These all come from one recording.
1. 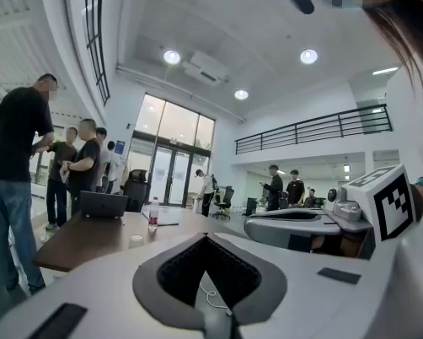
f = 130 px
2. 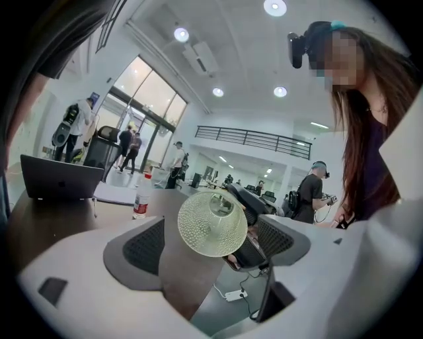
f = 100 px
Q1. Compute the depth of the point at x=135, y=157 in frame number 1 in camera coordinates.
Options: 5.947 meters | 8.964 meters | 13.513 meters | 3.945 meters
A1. 3.945 meters

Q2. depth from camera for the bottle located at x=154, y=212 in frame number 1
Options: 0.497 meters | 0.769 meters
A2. 0.769 meters

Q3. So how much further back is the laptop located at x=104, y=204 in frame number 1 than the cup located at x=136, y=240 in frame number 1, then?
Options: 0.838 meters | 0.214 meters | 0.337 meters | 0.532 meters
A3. 0.214 meters

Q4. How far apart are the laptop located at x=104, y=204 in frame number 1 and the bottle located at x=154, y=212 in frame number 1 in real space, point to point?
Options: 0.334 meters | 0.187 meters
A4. 0.334 meters

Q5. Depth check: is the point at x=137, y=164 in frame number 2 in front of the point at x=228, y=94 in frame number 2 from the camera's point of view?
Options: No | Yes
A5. Yes

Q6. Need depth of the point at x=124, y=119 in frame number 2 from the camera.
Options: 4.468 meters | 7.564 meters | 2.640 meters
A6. 2.640 meters

